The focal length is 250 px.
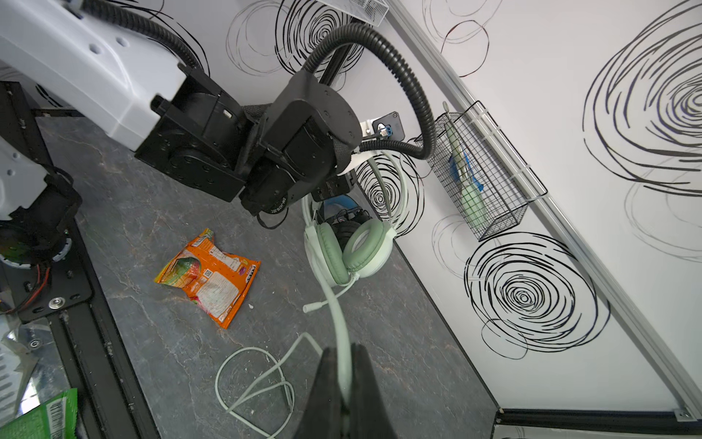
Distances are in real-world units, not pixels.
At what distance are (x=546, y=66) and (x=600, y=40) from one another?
0.269 ft

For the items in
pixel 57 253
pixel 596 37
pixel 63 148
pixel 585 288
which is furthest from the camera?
pixel 585 288

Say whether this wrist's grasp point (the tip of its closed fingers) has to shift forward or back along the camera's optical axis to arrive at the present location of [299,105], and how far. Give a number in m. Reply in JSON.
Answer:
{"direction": "forward", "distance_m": 0.090}

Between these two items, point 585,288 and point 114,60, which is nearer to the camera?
point 114,60

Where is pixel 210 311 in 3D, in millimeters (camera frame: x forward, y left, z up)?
(444, 239, -158)

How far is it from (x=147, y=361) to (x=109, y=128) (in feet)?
1.182

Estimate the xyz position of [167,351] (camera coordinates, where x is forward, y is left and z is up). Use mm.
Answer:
(397, 285, -202)

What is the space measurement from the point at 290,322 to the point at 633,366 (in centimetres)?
79.1

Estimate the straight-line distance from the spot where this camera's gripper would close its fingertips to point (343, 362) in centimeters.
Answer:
1.5

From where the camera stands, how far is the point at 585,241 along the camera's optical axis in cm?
55.9

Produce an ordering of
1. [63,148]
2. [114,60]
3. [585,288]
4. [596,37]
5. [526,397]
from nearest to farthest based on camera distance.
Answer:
[114,60] < [63,148] < [596,37] < [585,288] < [526,397]

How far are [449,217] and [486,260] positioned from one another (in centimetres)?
15.6

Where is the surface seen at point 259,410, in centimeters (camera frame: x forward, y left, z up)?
(42.8, 14.6, -31.4)

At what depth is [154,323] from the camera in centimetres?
40.5

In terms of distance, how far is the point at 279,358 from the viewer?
0.485 metres

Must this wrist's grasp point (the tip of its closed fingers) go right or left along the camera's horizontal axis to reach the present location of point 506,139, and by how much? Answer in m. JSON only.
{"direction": "right", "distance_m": 0.393}

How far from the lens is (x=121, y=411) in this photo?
34.1 cm

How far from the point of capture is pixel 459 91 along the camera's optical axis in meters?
0.628

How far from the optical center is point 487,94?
2.026 feet

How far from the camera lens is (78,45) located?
14.7 cm

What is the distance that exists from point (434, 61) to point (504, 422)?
1025 millimetres

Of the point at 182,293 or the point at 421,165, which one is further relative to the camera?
the point at 421,165

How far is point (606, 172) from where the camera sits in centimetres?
51.5

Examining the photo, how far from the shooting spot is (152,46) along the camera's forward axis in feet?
0.593

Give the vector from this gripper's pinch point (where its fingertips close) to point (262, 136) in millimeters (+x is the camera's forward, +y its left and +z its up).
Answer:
(110, 66, 114)

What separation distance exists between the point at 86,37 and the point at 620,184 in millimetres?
812

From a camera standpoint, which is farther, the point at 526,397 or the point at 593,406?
the point at 526,397
